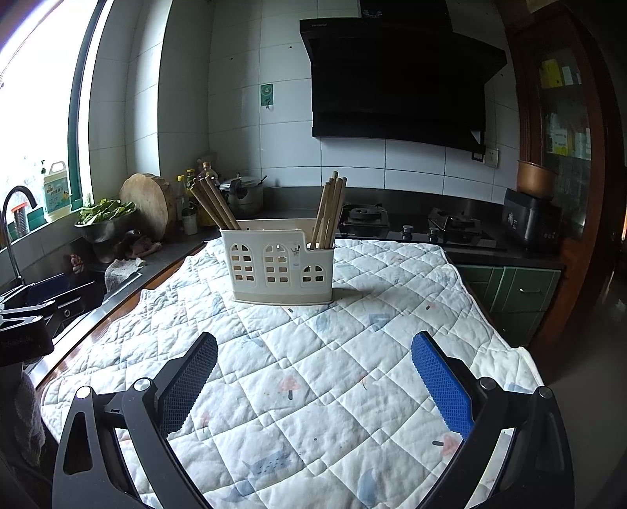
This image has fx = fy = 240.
point (452, 275) z distance from camera - 49.7cm
point (484, 236) distance from lens - 83.4cm
point (452, 275)–point (162, 153) distance - 116.2cm
deeper of point (328, 347) and point (157, 317) - point (157, 317)
depth of point (264, 279) - 41.1cm
point (253, 321) distance from viewpoint - 38.5cm
point (157, 317) → point (328, 347) length - 32.4cm
